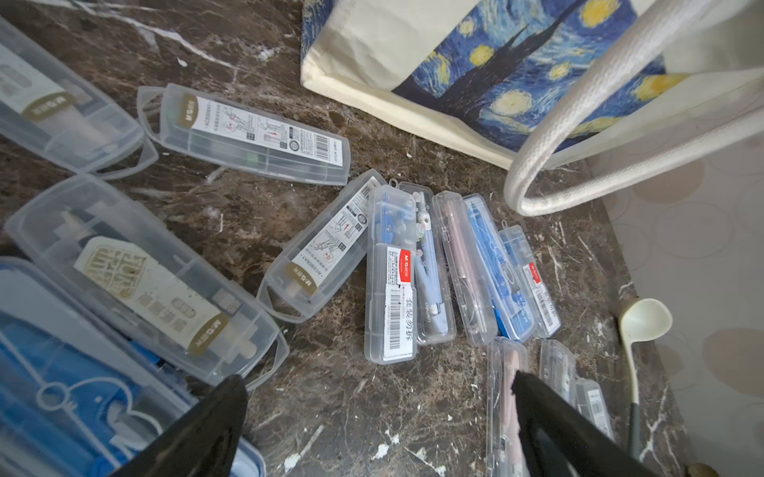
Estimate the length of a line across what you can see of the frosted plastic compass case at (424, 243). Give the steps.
Physical size ≈ 14.0 cm
Endpoints: (417, 184), (438, 343)
Size in the image = sqrt((438 - 417)^2 + (343 - 184)^2) = 160 px
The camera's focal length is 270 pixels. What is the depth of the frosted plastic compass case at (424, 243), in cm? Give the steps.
Depth = focal length * physical size / size in the image = 270 * 14.0 / 160 = 23.6 cm
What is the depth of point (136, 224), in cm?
14.1
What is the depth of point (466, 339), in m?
0.259
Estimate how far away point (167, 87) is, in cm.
16.7
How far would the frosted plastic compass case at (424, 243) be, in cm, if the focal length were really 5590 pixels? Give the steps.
Depth = focal length * physical size / size in the image = 5590 * 14.0 / 160 = 489.1 cm
